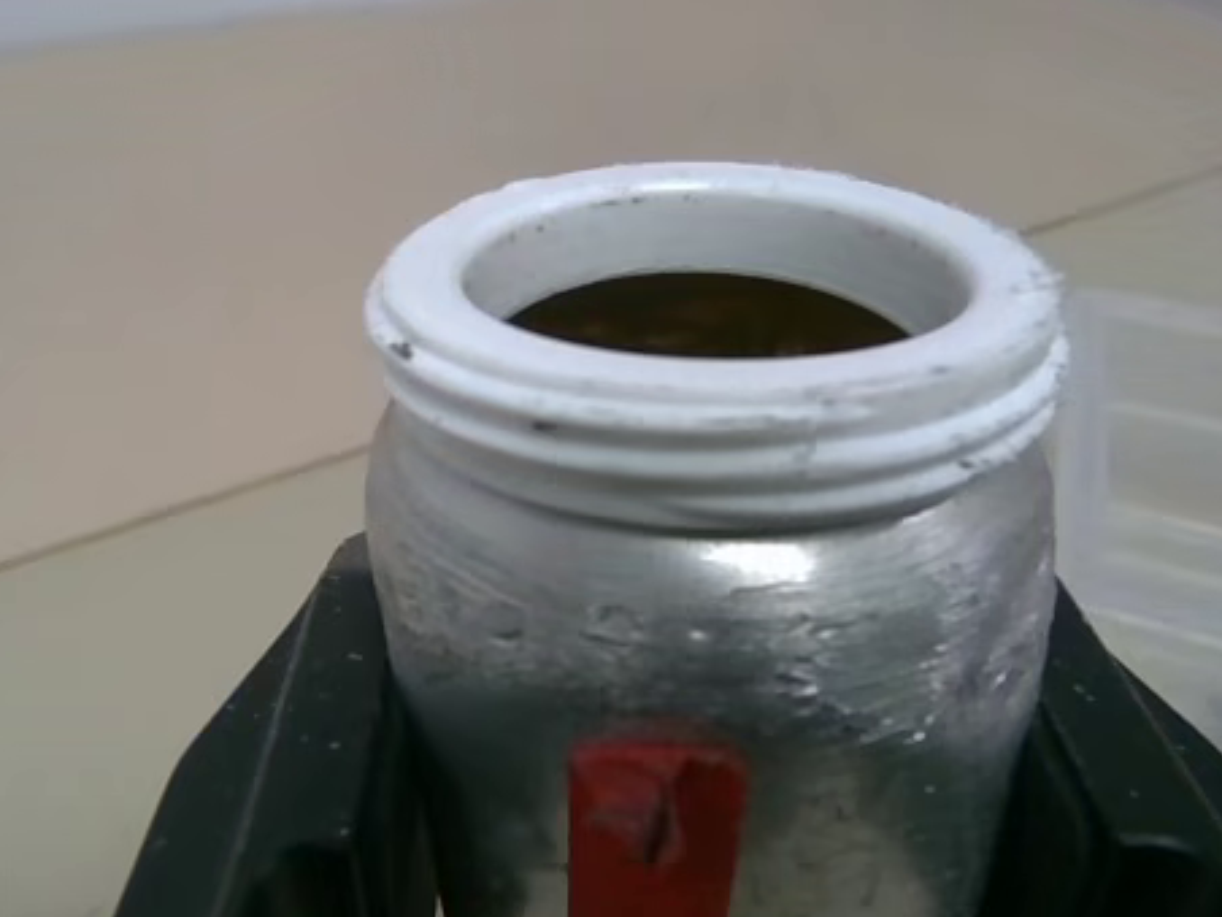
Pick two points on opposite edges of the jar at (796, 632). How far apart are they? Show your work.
Physical span ≈ 4.0 cm
Opposite edges: (385, 632), (1047, 632)
Apparent span = 1047 - 385 = 662 px
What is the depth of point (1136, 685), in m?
0.070
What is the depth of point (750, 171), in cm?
7.2
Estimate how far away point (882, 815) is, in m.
0.060
